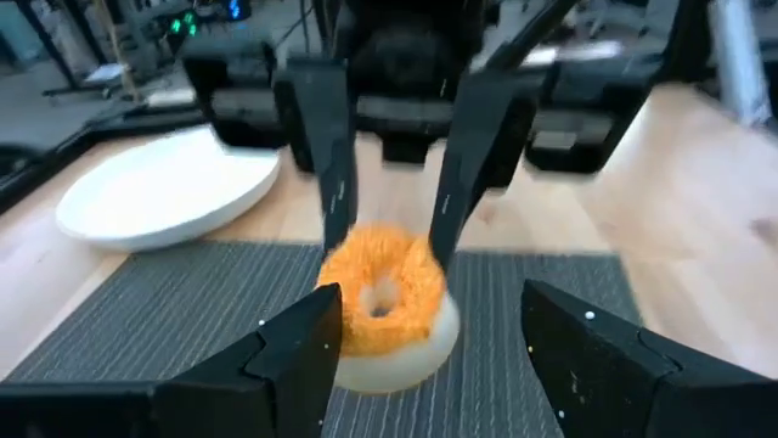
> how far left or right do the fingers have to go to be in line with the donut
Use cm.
0.7 cm left
